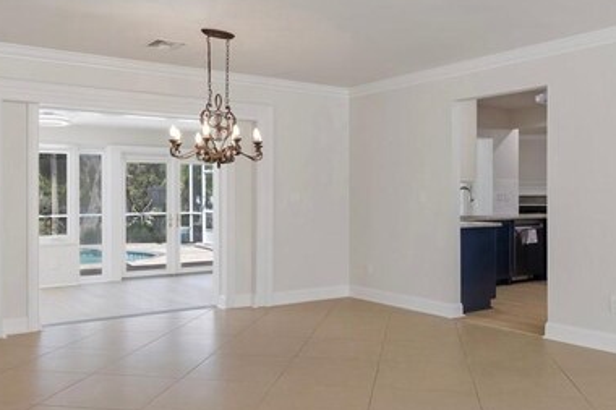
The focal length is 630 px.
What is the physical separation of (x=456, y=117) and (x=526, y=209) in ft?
13.7

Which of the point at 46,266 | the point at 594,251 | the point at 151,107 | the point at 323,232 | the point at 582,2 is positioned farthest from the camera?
the point at 46,266

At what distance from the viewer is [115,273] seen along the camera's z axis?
9518mm

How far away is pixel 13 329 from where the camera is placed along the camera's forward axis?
5645mm

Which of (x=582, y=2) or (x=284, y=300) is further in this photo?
(x=284, y=300)

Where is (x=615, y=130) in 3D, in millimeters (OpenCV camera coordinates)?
(2348, -571, 4775)

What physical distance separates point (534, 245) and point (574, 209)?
3.79m

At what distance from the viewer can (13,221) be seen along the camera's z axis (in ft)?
18.6

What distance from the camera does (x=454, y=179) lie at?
625 centimetres

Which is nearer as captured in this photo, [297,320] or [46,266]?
[297,320]

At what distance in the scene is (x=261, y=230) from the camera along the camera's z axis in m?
6.84

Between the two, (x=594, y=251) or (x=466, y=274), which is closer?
(x=594, y=251)

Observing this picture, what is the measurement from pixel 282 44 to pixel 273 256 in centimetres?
253

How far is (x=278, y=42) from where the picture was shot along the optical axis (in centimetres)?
520

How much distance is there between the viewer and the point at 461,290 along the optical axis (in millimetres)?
6328

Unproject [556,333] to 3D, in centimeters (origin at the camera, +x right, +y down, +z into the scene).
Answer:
(207, 106, 523)

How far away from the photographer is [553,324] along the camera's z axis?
5266 millimetres

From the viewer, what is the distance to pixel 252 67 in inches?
245

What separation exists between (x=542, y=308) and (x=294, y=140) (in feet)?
10.7

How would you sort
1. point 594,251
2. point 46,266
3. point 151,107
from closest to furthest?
point 594,251 < point 151,107 < point 46,266

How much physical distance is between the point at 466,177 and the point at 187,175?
4662mm

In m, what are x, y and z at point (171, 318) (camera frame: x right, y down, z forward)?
(-1.38, 1.14, 6.37)

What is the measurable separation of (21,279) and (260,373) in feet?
8.75
